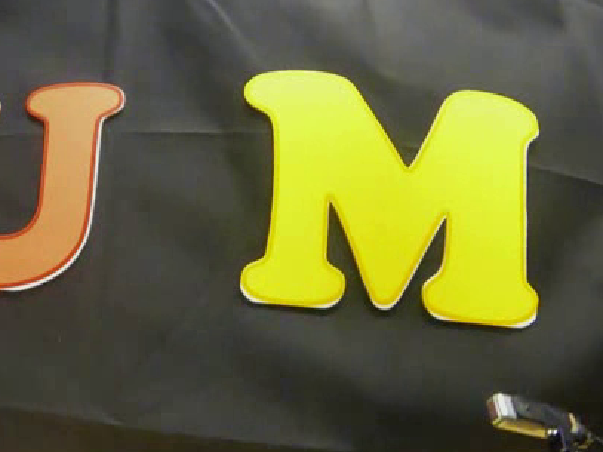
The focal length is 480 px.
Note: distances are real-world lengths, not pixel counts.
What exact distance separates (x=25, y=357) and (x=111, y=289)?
12.4 centimetres

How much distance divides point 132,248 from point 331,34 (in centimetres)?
34.6

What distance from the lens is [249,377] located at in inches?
17.11

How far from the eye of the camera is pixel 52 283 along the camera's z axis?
414 mm

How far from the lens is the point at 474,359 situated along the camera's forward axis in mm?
474

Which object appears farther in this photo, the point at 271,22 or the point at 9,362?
the point at 271,22

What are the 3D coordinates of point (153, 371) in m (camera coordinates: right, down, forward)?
(-0.138, 0.158, 0.419)

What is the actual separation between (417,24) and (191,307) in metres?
0.455

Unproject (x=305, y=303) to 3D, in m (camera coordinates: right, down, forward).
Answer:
(0.005, 0.081, 0.450)

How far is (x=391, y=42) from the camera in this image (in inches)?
19.94

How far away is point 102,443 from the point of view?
0.400 metres

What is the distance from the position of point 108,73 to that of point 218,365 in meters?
0.361

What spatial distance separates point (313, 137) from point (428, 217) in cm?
14.2

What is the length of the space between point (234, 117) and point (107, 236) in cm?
18.7

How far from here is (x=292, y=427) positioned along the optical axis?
43.6 centimetres

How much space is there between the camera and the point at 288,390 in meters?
0.439

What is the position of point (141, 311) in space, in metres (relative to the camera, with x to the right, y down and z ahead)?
(-0.152, 0.093, 0.425)

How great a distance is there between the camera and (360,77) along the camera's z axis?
19.42 inches

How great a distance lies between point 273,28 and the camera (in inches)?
19.46
